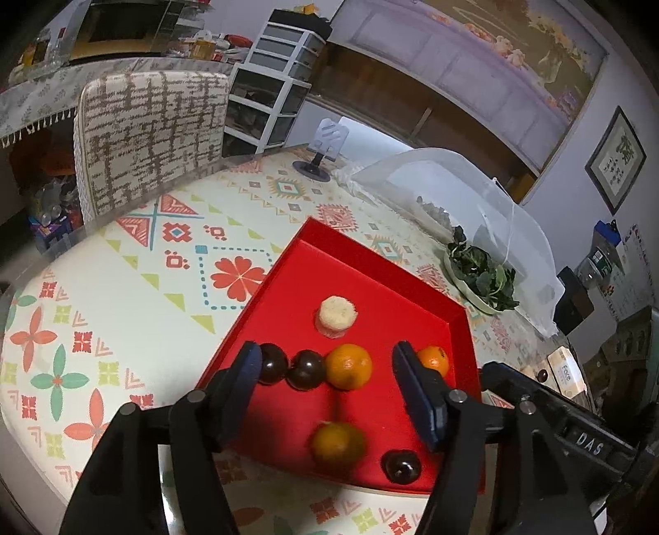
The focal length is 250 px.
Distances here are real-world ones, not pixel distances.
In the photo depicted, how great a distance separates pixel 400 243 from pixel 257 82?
4.253ft

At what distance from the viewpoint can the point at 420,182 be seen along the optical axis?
511 mm

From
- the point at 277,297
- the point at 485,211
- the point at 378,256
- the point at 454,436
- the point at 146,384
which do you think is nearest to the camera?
the point at 454,436

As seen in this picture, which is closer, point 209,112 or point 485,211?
point 209,112

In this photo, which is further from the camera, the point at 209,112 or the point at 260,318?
the point at 209,112

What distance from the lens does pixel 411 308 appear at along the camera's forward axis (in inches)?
11.85

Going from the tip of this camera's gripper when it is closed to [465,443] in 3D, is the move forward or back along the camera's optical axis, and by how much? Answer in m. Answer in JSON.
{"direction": "back", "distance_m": 0.079}

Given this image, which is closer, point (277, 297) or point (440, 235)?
point (277, 297)

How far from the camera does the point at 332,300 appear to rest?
0.215 m

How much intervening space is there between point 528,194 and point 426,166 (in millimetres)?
1228

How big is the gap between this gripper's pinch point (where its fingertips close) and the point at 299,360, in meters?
0.044

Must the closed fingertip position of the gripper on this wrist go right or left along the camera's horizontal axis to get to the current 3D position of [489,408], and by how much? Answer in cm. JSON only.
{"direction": "right", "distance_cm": 5.5}

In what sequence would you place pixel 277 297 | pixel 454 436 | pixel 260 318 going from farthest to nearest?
pixel 277 297, pixel 260 318, pixel 454 436

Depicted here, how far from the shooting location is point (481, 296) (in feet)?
1.279

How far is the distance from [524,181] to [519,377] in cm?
162.9

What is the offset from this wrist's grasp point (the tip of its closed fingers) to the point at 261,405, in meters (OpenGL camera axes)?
(-0.044, -0.050, -0.020)

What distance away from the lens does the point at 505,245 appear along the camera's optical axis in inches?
22.19

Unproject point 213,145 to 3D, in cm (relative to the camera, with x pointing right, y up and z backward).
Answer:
(-29.4, 34.1, -53.7)

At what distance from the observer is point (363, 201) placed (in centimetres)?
48.0

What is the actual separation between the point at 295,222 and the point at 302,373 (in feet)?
0.699

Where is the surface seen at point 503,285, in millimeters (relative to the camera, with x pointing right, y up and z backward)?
(338, -13, -402)

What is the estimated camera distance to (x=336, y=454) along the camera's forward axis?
0.125 metres

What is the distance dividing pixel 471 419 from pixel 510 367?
0.102 m

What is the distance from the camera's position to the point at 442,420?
0.065 meters

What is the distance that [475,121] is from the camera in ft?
3.618

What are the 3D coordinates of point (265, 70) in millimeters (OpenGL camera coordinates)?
(-333, 1114, -981)

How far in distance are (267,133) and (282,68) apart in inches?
15.58
